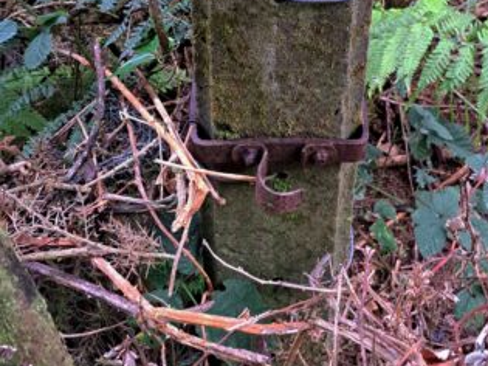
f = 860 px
distance from camera to the point at [223, 113], in meters? Round it. -> About 0.94 metres.
distance camera the rusty gate latch at [273, 158]
(in meters) Round it. -> Looks like 0.96 metres.
Distance of the point at [6, 301] from the lens, in meters? Round it. -> 0.68 metres from the camera.
Please tell me the depth of the point at [309, 30] as seen from the camera. (in meters) Round it. -> Around 0.87 metres.
Work out how far the point at [30, 109] is from the camera's viewpoint. (in meters) Round it. -> Looks like 1.34 metres.
What is the Euclidean distance between the rusty gate latch at [273, 158] and the point at [6, 301], in meters? Round it. -> Around 0.36 metres, point to point.
Estimate the distance that separates the point at [30, 109] and the point at [223, 113]. (in meters) Round it. -> Roughly 0.52 metres in a straight line.
